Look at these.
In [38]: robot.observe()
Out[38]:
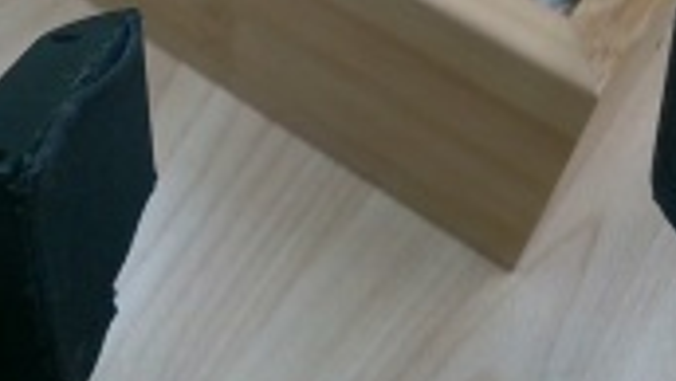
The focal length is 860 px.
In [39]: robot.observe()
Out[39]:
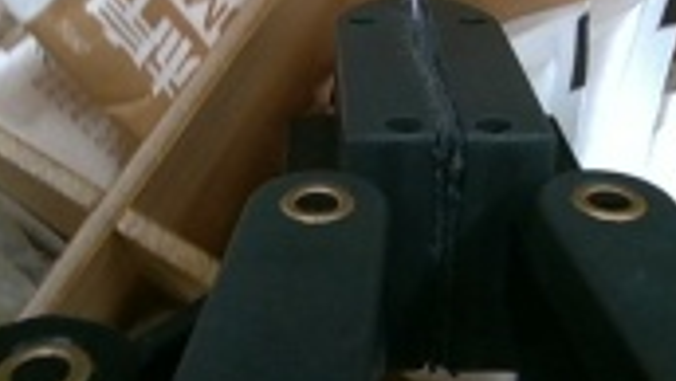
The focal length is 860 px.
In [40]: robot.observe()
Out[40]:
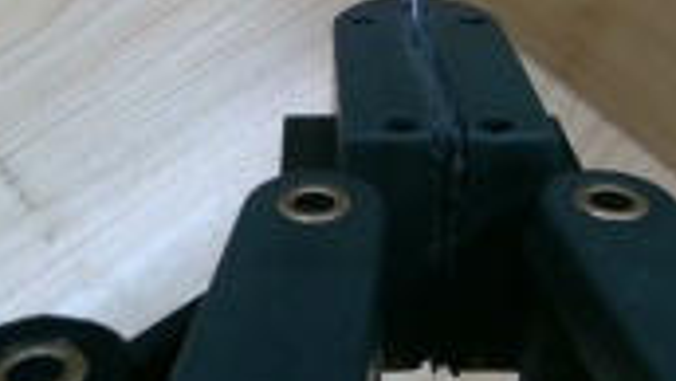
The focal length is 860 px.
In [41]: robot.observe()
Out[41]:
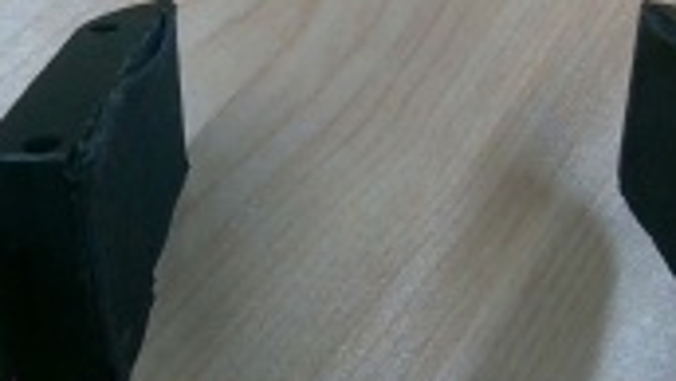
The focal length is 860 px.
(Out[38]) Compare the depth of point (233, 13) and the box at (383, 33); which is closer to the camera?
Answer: box at (383, 33)
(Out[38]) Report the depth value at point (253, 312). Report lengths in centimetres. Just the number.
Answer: 20
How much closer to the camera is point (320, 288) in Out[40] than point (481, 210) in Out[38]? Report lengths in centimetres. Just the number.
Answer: 12
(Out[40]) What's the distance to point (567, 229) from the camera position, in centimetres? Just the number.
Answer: 7
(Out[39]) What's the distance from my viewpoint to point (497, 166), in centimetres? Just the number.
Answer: 6
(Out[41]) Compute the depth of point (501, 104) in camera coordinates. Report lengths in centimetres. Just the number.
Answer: 12
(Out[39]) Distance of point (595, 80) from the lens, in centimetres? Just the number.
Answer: 11
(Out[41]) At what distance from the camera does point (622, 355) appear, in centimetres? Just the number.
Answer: 11
